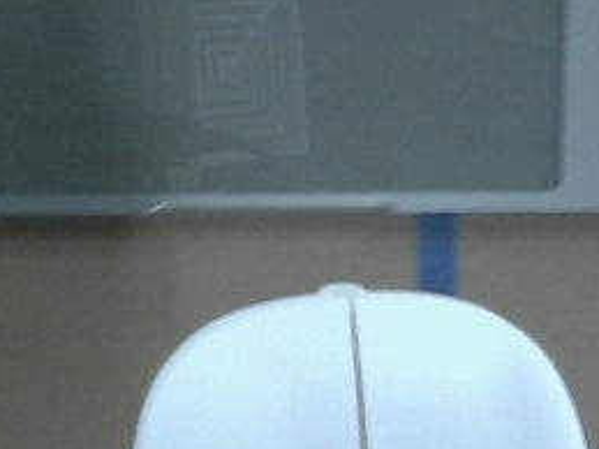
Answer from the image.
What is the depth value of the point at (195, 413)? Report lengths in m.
I'd say 0.129 m.

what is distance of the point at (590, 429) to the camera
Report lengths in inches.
About 10.9 in from the camera.

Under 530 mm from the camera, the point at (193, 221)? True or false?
True

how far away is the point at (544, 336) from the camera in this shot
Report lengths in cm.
Roughly 27.2 cm from the viewpoint.

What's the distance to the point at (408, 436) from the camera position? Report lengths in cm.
Roughly 12.9 cm from the viewpoint.

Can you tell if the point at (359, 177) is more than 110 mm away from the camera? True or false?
True

